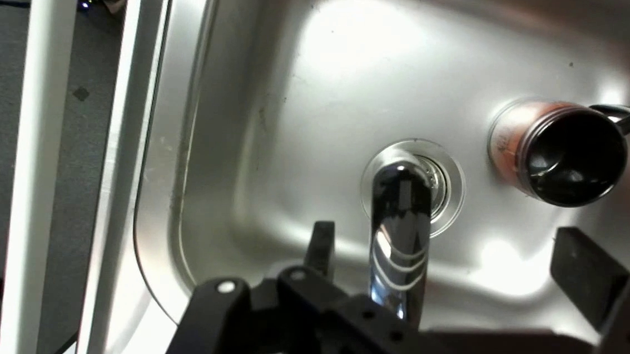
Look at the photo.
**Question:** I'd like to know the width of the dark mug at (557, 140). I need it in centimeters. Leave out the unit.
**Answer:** 12.6

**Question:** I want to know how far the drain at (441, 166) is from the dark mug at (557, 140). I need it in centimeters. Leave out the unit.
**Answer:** 12.1

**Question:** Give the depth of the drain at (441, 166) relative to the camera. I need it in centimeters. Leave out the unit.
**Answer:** 45.9

